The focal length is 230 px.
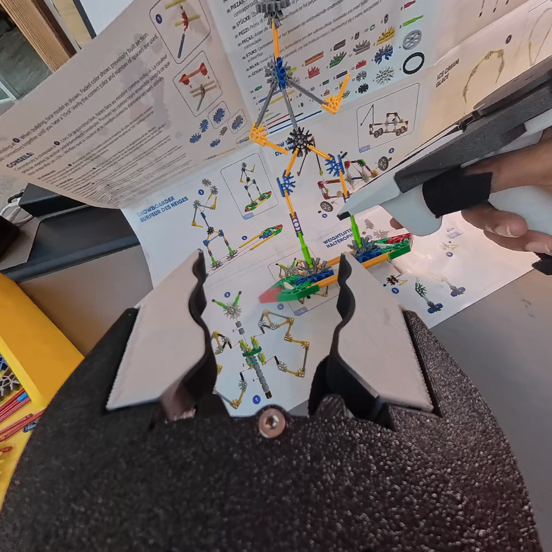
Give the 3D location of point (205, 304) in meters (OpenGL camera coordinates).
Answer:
(-0.033, -0.013, -0.109)

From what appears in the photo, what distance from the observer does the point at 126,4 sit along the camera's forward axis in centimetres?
16.7

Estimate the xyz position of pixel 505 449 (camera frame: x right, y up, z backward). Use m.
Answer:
(0.051, -0.039, -0.052)

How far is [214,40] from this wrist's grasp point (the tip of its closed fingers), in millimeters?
175

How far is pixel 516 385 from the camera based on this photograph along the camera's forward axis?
19.2 centimetres

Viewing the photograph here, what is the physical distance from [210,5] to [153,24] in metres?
0.043

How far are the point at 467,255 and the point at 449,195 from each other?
146 mm

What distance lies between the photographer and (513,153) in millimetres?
130

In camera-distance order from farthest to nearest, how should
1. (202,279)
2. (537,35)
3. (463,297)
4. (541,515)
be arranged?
(537,35) → (463,297) → (541,515) → (202,279)

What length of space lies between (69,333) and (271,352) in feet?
0.752

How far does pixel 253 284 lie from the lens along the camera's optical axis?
0.265 metres

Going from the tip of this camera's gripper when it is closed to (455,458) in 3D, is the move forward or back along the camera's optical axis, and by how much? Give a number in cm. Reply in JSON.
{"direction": "back", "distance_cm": 10.3}

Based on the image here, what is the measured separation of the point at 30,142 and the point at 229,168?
6.28 inches

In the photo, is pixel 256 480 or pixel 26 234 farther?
pixel 26 234

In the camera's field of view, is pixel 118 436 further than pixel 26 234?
No

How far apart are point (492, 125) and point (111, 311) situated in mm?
356

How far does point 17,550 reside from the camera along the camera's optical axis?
0.127 feet

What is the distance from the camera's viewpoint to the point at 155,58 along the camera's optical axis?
0.549 feet

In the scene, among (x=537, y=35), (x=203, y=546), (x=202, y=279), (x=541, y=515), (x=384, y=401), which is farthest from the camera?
(x=537, y=35)

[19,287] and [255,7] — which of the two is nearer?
[255,7]

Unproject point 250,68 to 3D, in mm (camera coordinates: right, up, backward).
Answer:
(-22, 179, -200)

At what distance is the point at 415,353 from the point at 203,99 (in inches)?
9.82

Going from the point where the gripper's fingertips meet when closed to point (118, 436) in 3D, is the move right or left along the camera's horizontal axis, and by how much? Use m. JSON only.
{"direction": "left", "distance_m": 0.036}

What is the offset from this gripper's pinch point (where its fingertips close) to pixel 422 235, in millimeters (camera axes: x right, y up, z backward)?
(118, 18, -33)

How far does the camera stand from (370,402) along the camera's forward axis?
0.208 ft

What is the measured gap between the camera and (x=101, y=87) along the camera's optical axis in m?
0.158

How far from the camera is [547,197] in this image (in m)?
0.141
